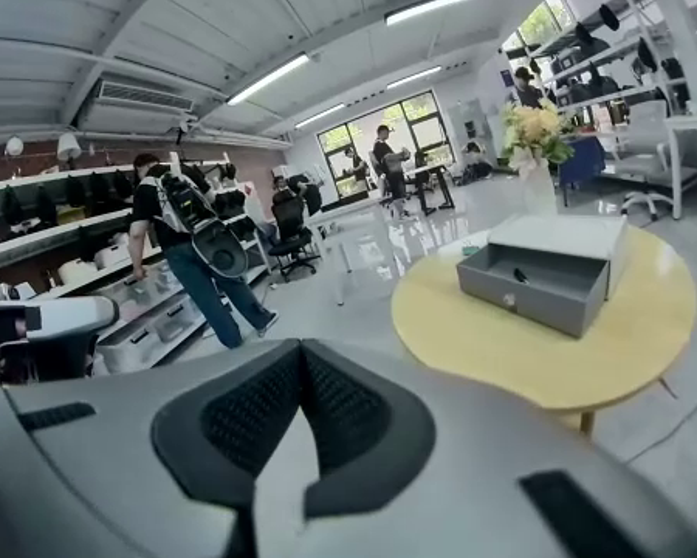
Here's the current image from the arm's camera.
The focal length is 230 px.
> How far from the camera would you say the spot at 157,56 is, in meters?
About 1.120 meters
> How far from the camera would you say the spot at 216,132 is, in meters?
About 2.852 meters
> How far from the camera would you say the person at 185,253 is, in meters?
About 1.350 meters
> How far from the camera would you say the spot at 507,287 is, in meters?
About 0.345 meters
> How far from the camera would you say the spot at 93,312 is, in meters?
About 0.121 meters
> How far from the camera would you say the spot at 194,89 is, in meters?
About 1.923 meters
